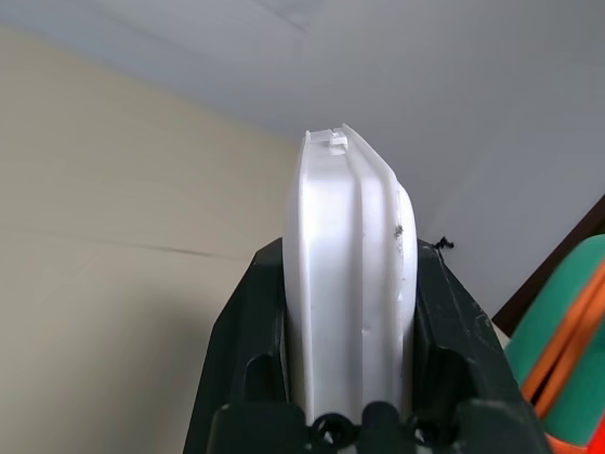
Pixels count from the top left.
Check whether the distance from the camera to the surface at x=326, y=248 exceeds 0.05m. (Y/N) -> Y.
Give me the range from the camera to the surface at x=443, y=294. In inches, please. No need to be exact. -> The camera is 3in from the surface at x=443, y=294.
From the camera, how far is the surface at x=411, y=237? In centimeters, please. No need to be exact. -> The camera is 8cm from the surface at x=411, y=237.
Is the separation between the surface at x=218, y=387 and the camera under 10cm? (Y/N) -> Y.
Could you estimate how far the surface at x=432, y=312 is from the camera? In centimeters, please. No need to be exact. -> It's 8cm away.
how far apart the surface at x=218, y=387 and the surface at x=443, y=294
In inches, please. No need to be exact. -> About 2in.
